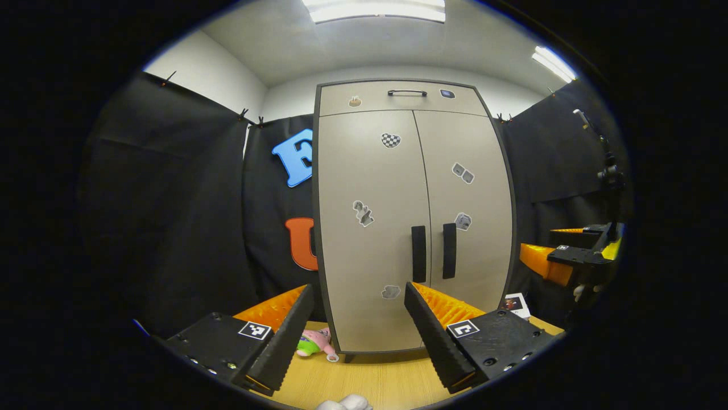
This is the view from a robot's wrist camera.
From where the camera is, is the spot at pixel column 483, row 151 the more distant one compared to the spot at pixel column 281, row 135? Reply YES or NO.
NO.
What distance is the spot at pixel column 377, row 176 from the camera at?
0.431 m.
Find which of the spot at pixel column 272, row 155 and the spot at pixel column 466, row 174 lies farther from the camera.
The spot at pixel column 272, row 155.
In terms of distance to the camera, which is greater: the spot at pixel column 209, row 196 or the spot at pixel column 333, row 176?
The spot at pixel column 209, row 196.
